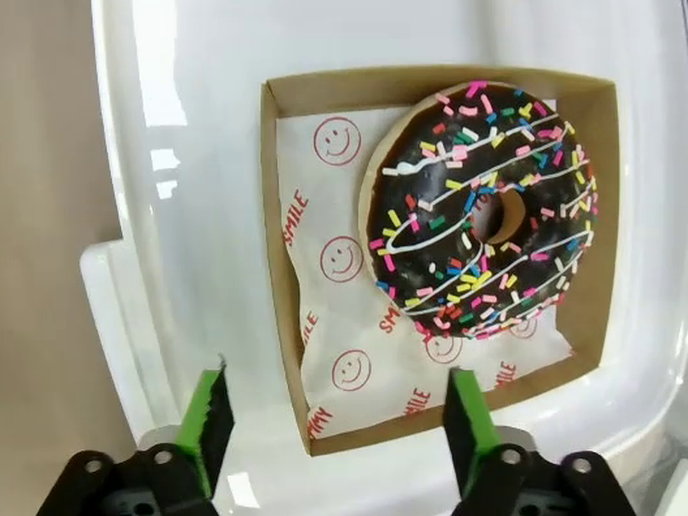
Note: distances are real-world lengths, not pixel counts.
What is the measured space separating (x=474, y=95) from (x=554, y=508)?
123 mm

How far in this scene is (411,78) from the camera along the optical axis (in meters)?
0.14

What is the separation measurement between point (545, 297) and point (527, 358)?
0.165 feet

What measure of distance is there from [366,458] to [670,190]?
22.3 centimetres

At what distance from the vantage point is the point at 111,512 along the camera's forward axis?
0.09 m

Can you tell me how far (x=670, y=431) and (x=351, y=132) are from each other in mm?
353

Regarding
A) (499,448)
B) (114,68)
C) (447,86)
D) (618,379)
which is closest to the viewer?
(499,448)

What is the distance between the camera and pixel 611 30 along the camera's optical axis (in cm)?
19.2

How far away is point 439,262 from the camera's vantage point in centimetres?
15.0

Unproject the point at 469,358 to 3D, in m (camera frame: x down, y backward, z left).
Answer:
(0.046, -0.206, -0.057)

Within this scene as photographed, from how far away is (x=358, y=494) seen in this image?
21.4 centimetres

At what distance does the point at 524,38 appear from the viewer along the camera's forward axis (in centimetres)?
17.9

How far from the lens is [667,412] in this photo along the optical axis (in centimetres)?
29.4

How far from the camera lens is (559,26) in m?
0.18

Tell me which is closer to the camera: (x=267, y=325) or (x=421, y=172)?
(x=421, y=172)

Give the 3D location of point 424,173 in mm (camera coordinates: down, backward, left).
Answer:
(-26, -143, -25)

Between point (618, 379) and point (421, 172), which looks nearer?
point (421, 172)

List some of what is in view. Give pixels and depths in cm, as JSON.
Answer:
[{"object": "brown cardboard box", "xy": [284, 262], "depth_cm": 16.0}]
